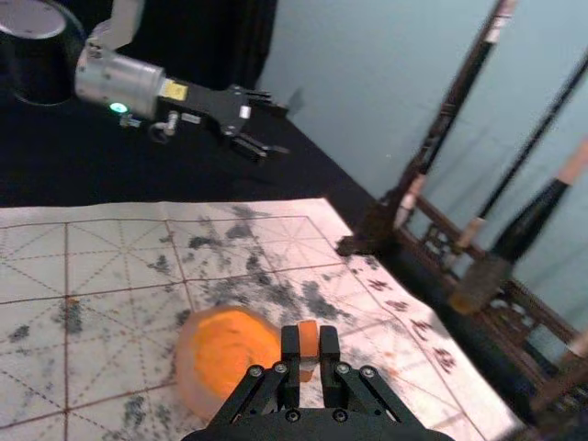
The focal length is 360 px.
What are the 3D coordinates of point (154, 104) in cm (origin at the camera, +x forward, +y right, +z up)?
(37.4, -14.2, 12.1)

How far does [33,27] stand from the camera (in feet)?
1.016

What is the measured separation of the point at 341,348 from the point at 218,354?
11.4cm

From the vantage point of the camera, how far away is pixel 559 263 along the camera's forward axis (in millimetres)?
392

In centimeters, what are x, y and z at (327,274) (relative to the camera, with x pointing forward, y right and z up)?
(41.9, 4.1, -6.2)

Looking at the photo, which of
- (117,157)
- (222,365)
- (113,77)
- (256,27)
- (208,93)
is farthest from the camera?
(256,27)

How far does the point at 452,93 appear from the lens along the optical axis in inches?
13.86

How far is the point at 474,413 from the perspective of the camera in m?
0.311

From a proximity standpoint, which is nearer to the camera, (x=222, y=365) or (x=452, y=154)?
(x=222, y=365)

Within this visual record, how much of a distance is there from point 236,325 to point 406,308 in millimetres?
195

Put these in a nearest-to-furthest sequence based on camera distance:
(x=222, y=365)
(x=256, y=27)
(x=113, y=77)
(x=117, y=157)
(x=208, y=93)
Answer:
(x=222, y=365), (x=113, y=77), (x=208, y=93), (x=117, y=157), (x=256, y=27)

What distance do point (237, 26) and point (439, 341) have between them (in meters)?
0.874

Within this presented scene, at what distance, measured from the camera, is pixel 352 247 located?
0.454m

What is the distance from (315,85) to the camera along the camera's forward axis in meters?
0.770

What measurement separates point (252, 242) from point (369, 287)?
14.7 centimetres

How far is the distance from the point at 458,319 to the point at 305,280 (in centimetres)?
18.2

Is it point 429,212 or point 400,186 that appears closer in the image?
point 429,212

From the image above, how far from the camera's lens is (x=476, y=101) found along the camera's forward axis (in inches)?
18.44

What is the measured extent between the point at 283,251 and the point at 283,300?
8.1 centimetres

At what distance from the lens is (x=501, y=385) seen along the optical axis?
1.132ft

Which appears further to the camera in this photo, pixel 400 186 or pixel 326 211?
pixel 326 211

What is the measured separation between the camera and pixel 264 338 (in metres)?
0.302

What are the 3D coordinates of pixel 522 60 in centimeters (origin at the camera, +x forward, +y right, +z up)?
(41.9, 26.9, 18.8)
